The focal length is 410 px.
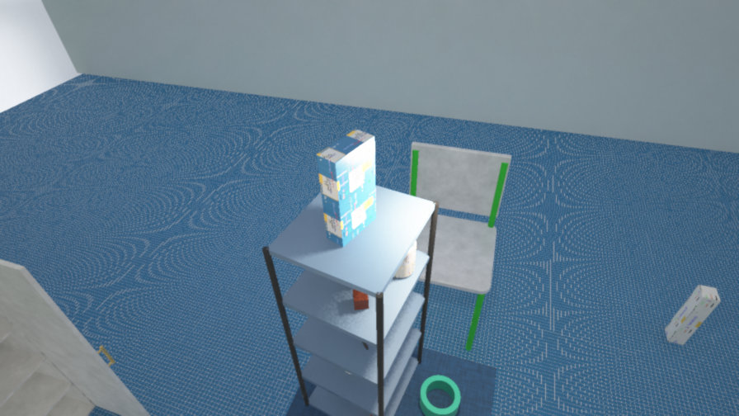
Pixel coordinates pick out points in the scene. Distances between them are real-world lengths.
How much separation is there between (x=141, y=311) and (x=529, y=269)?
6.992ft

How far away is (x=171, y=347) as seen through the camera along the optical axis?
2.02 m

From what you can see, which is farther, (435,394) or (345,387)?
(435,394)

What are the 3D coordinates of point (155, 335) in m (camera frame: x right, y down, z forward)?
(-1.076, 0.641, 2.071)

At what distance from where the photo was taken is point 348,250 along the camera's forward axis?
0.72m

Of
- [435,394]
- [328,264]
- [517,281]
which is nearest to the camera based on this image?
[328,264]

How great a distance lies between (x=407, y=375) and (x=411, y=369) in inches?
0.98

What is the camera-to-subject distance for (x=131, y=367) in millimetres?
1942

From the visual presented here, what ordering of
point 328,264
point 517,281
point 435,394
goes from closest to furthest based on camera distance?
point 328,264 < point 435,394 < point 517,281

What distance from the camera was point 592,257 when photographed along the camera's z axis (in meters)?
2.40

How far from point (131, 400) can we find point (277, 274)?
948 mm

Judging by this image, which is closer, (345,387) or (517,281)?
(345,387)

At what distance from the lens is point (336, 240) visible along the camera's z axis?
2.404 feet

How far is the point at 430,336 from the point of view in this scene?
2.03 meters

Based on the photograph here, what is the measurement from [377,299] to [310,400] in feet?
2.07

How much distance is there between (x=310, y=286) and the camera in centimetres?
85.5

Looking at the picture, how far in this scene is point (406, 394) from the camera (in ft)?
3.74

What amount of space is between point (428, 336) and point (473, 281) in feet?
1.59

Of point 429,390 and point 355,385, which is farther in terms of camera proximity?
point 429,390

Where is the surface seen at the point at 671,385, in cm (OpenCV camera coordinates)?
(133.5, 78.1, 181.9)

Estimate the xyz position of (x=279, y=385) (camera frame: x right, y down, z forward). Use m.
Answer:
(-0.408, 0.799, 1.861)

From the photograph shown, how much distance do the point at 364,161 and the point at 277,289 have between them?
31.4 centimetres

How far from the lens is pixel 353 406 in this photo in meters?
1.11
